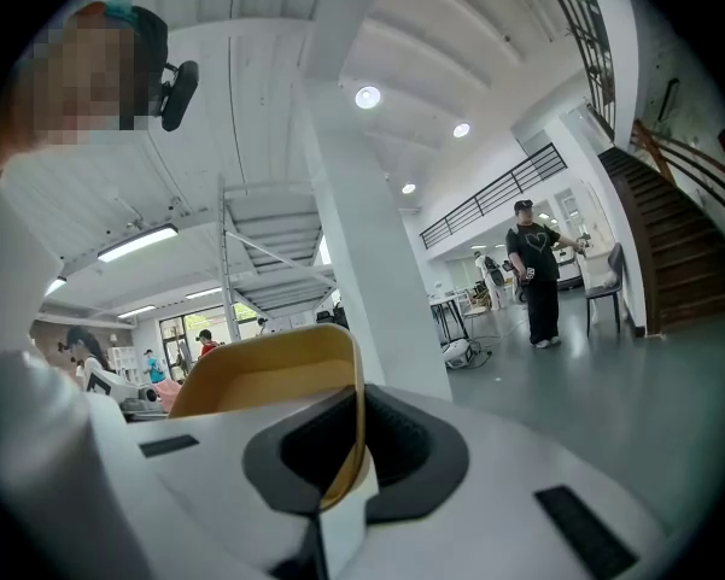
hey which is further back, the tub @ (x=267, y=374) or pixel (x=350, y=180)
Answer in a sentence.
It would be pixel (x=350, y=180).
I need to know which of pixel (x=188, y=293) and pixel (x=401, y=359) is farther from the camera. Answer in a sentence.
Pixel (x=188, y=293) is the farther one.
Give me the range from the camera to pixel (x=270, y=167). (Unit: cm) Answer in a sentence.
Pixel (x=270, y=167) sits about 159.2cm away.
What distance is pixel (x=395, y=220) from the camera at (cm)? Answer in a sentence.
It's 65.8cm away.
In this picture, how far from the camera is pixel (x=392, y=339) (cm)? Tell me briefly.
Depth: 55.5cm.
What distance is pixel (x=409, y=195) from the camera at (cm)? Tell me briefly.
Somewhere near 603.3cm.
